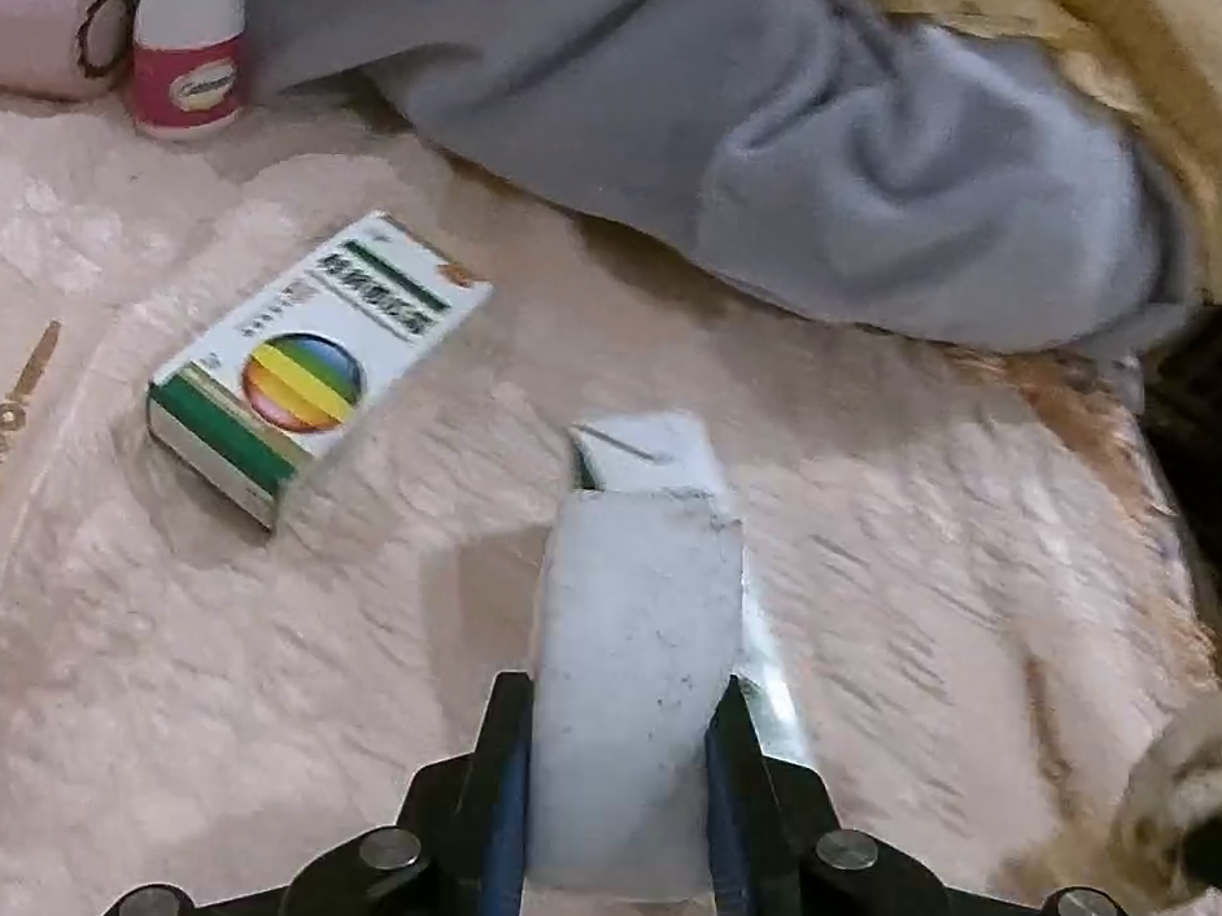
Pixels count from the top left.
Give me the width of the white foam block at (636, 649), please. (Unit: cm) 2.6 cm
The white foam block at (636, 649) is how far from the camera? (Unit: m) 0.114 m
